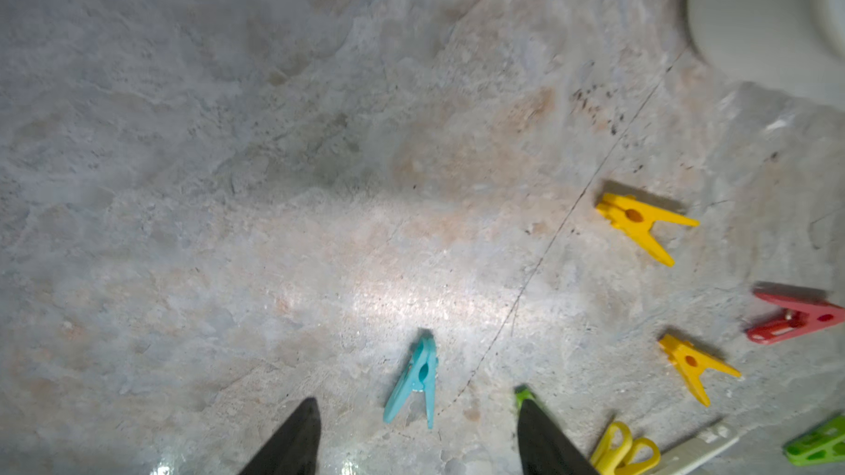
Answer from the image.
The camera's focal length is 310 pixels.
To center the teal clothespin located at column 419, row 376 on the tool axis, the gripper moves 0.1 cm right and 7.0 cm down.
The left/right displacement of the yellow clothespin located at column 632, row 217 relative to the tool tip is 12.0 cm right.
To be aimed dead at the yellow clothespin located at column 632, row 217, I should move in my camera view up.
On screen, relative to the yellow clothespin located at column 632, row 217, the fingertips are lower.
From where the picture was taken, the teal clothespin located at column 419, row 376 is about 18.9 cm away.
